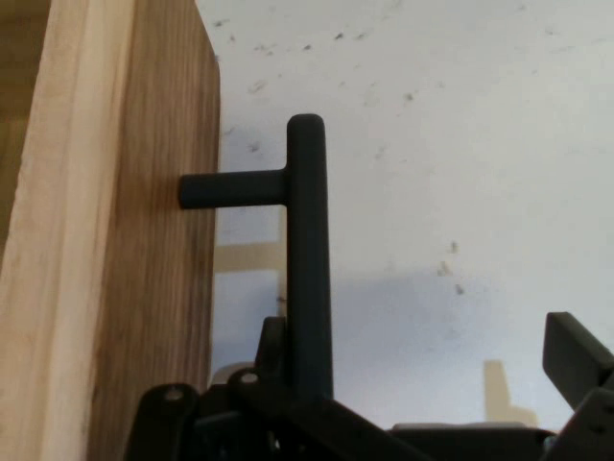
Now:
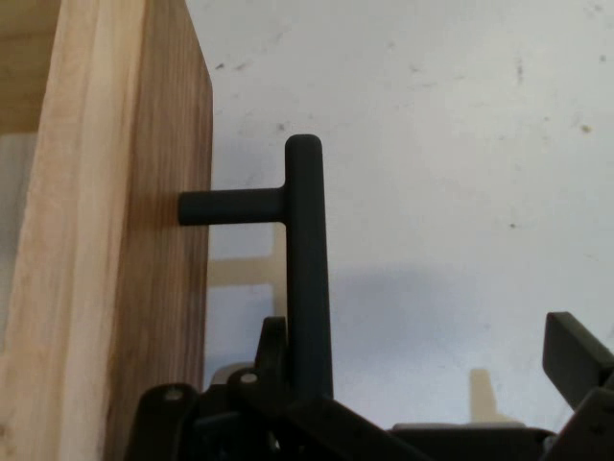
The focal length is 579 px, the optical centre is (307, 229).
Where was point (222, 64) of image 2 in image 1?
[341, 35]
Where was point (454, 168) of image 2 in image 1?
[601, 135]
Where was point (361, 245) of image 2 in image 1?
[505, 217]
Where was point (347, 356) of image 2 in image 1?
[501, 332]
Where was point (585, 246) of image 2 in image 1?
out of view
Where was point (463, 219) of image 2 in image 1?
out of view
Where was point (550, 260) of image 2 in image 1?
out of view
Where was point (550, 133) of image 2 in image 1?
out of view
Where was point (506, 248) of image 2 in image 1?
out of view
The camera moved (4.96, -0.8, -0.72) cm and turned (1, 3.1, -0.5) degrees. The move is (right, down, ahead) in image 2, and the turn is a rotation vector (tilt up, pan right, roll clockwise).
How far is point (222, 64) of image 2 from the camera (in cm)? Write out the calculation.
Same point in image 1: (341, 35)
Lens distortion: small
With the camera's turn undone = (341, 35) rotated by (-1, -3.1, 0.5) degrees = (311, 47)
Shift in x = 311 − 222 = 89 px
Pixels from centre = 311 − 307 = 4 px
Depth = (focal length × move right − pixels from centre × move ahead) ÷ shift = (579 × 4.96 − 4 × (-0.72)) ÷ 89 = (2871.84 − (-2.88)) ÷ 89 = 2874.72 ÷ 89 = 32.3 cm
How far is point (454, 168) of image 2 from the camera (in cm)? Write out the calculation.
Same point in image 1: (601, 135)
Lens distortion: small
With the camera's turn undone = (601, 135) rotated by (-1, -3.1, 0.5) degrees = (563, 150)
Shift in x = 563 − 454 = 109 px
Pixels from centre = 563 − 307 = 256 px
Depth = (focal length × move right − pixels from centre × move ahead) ÷ shift = (579 × 4.96 − 256 × (-0.72)) ÷ 109 = (2871.84 − (-184.32)) ÷ 109 = 3056.16 ÷ 109 = 28.0 cm
